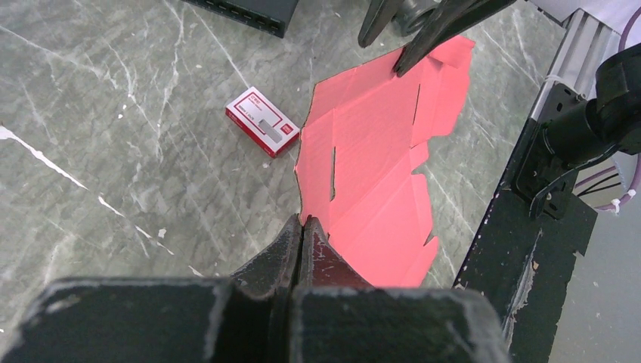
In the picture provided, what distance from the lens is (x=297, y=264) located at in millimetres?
91

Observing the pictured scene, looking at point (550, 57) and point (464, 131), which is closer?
point (464, 131)

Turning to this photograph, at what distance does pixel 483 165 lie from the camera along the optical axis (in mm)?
386

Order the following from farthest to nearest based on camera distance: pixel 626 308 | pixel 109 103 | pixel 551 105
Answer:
pixel 551 105, pixel 626 308, pixel 109 103

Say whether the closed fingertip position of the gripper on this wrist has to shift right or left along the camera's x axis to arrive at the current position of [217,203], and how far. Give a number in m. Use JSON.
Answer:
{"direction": "left", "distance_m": 0.089}

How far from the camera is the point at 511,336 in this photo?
1.046 ft

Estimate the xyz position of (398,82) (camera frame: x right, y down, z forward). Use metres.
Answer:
(0.051, -0.066, 0.211)

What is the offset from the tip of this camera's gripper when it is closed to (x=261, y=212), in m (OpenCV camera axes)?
(-0.049, 0.010, 0.160)

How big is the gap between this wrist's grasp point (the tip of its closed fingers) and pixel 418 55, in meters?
0.10

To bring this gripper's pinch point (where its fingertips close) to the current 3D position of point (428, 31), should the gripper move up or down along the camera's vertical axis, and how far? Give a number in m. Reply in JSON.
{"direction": "up", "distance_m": 0.093}

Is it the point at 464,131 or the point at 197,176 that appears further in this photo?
the point at 464,131

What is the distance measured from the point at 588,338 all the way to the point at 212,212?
40.6 centimetres

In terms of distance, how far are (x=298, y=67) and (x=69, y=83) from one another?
0.23 m

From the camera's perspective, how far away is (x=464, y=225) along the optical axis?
0.35 m

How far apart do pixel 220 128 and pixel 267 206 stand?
0.09 meters

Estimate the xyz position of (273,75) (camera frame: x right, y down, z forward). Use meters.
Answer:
(-0.051, -0.120, 0.361)

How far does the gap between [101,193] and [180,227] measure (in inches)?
2.91

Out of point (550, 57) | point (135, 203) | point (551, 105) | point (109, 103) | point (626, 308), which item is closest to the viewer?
point (135, 203)

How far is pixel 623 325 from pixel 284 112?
0.44 meters

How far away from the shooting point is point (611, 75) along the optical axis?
319 mm

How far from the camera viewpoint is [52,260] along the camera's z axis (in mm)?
259

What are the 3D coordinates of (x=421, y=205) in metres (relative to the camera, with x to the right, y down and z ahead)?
(0.100, 0.021, 0.320)

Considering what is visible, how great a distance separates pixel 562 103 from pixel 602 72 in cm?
11.7

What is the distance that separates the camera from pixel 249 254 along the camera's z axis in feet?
0.97

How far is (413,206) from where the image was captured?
30.8 cm

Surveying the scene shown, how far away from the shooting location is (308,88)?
14.42 inches

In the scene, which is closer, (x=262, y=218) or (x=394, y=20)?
(x=262, y=218)
